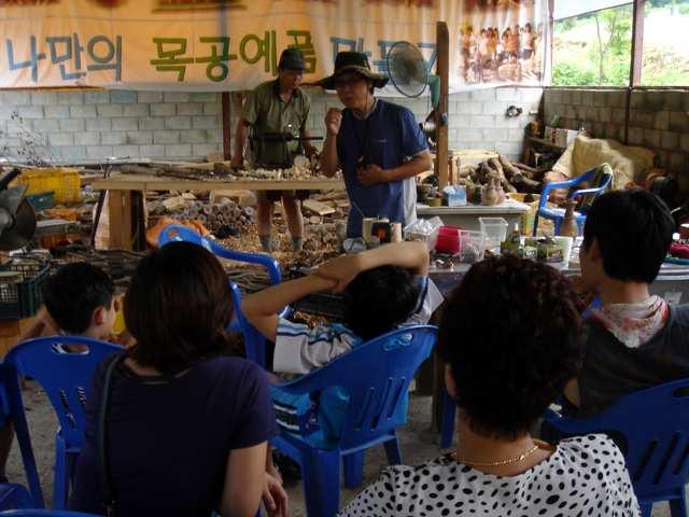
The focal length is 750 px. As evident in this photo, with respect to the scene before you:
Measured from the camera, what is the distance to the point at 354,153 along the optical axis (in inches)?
167

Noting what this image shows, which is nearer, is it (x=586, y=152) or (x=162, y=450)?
(x=162, y=450)

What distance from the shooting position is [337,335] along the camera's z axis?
2.32m

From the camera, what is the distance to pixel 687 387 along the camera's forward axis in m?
1.96

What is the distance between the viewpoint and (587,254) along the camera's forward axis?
6.77 ft

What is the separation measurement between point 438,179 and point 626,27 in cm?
483

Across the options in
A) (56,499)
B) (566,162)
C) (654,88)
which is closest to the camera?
(56,499)

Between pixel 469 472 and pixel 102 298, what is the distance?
1.83m

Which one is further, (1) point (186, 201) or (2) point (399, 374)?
(1) point (186, 201)

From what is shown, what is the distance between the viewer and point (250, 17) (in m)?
9.14

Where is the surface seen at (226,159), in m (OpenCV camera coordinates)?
(-1.56, -1.31, 9.89)

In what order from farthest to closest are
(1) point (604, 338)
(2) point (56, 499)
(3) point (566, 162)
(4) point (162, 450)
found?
(3) point (566, 162), (2) point (56, 499), (1) point (604, 338), (4) point (162, 450)

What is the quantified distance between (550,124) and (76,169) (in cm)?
648

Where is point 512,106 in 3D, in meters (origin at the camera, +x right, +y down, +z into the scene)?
(2.46, -2.22, 10.88)

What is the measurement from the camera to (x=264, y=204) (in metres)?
6.61

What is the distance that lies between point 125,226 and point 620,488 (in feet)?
18.9

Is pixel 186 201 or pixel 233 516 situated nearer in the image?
pixel 233 516

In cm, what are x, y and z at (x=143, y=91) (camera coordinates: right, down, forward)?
(-263, -219, 977)

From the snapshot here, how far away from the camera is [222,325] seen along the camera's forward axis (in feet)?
5.35

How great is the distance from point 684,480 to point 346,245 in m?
1.80

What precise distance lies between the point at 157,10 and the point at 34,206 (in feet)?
15.0

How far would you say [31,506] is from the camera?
201cm

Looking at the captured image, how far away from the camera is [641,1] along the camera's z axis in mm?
8219
